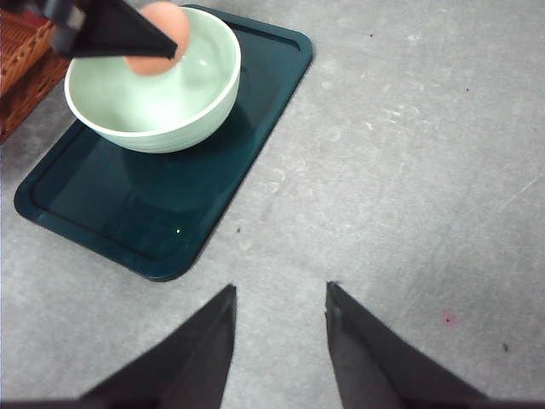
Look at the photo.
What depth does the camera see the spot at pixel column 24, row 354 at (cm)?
around 26.0 cm
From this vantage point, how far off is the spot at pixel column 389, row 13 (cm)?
around 39.6 cm
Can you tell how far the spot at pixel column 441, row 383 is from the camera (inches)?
around 2.8 in
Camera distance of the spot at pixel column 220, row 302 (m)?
around 0.109 m
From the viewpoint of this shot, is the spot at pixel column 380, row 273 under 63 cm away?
yep
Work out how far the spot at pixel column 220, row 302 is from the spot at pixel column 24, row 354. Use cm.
around 22.9 cm
